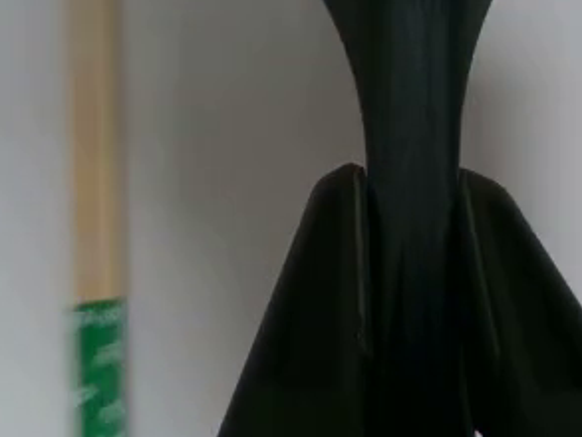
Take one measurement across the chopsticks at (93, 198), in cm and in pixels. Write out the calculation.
Real size ~ 1.4 cm
Endpoints: (72, 198), (121, 198)
Size in the image = 121 - 72 = 49 px
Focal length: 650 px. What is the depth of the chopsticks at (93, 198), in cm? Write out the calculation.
Distance = focal length * real size / size in the image = 650 * 1.4 / 49 = 18.6 cm
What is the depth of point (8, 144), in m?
0.180
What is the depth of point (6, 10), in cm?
17.8
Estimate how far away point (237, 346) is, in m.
0.181
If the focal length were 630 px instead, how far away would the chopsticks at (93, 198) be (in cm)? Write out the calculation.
Distance = focal length * real size / size in the image = 630 * 1.4 / 49 = 18.0 cm
